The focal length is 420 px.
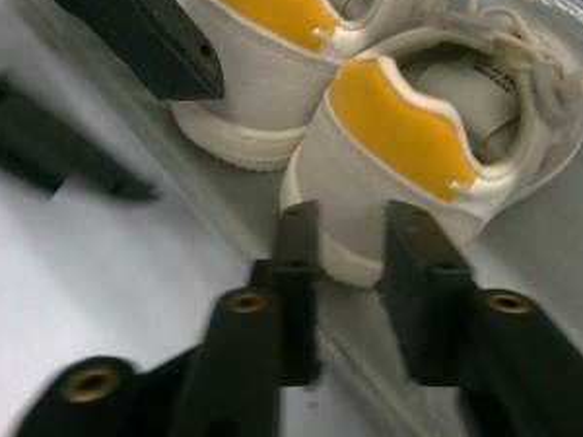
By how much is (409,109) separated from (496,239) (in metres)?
0.107

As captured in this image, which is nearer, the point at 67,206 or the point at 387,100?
the point at 387,100

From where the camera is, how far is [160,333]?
0.129 metres

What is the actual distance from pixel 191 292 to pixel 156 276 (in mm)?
12

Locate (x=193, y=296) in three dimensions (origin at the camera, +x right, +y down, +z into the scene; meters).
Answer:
(-0.031, 0.025, 0.136)

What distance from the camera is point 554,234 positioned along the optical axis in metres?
0.174

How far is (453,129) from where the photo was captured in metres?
0.085

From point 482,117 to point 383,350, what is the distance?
0.251 ft

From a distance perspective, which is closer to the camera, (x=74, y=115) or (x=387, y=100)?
(x=387, y=100)

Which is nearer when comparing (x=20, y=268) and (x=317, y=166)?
(x=317, y=166)

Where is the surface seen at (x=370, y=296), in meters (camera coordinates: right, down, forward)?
(0.025, 0.025, 0.135)

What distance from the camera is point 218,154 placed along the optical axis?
15.0 cm

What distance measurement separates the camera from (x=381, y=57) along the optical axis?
8.5 cm

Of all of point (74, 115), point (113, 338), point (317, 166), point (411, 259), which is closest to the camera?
point (411, 259)

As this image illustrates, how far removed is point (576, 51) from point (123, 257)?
0.270m

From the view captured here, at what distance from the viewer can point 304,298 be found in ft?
0.241

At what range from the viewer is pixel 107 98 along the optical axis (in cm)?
16.5

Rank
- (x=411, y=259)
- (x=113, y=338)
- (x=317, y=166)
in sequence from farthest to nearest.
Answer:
1. (x=113, y=338)
2. (x=317, y=166)
3. (x=411, y=259)

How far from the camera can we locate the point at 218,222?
0.477ft

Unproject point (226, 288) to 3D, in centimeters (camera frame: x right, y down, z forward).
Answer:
(-2.1, 2.3, 14.0)

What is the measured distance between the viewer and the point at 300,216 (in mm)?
95

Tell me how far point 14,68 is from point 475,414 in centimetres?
18.9
